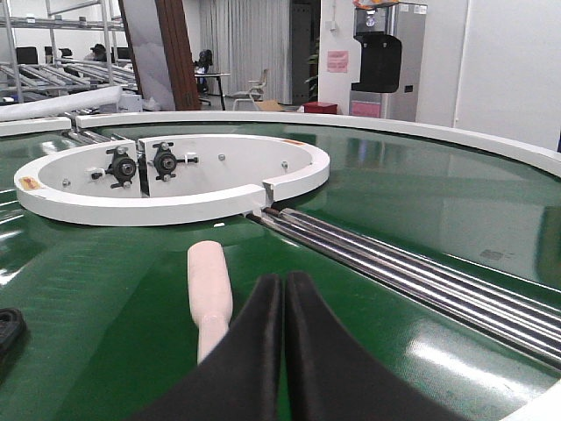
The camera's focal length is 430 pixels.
Please verify whether the lens is less than 82 centimetres from the surface at <533, 312>.
yes
what depth is the surface at <558, 272> at
A rough figure will do.
54 centimetres
Depth to the surface at <87, 270>, please. A rough figure will do.
54 centimetres
Is the surface at <354, 134> further back in the scene than the surface at <237, 331>?
yes
